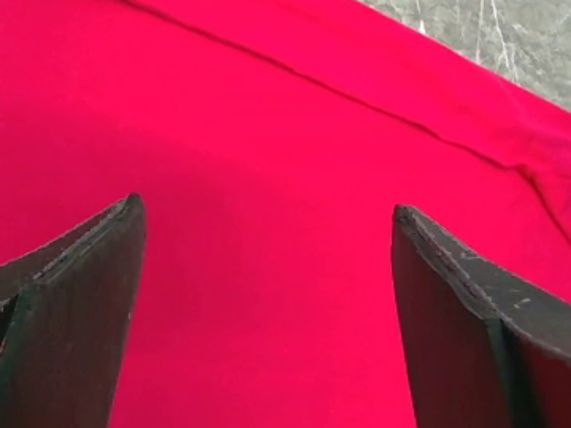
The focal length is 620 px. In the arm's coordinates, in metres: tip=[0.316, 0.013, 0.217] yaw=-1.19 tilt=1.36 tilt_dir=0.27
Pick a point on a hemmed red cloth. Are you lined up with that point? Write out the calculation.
Hemmed red cloth: pixel (143, 57)
Going straight down, the gripper lands at: (86, 329)
Offset right in the picture ~ 0.007 m
Offset up in the picture ~ 0.159 m
Picture right, in the arm's axes = (cos(yaw), sin(yaw)) = (cos(-1.19), sin(-1.19)) = (0.372, -0.928)
Picture up, in the arm's axes = (-sin(yaw), cos(yaw)) = (0.928, 0.372)
Move = offset right * picture right + offset up * picture up = 0.007 * (0.372, -0.928) + 0.159 * (0.928, 0.372) = (0.150, 0.053) m
New position = tip + move = (0.316, 0.013) + (0.150, 0.053) = (0.466, 0.066) m
Distance to move = sqrt(0.150**2 + 0.053**2) = 0.159 m
Lined up (within 0.02 m)? 0.159 >= 0.02, so no
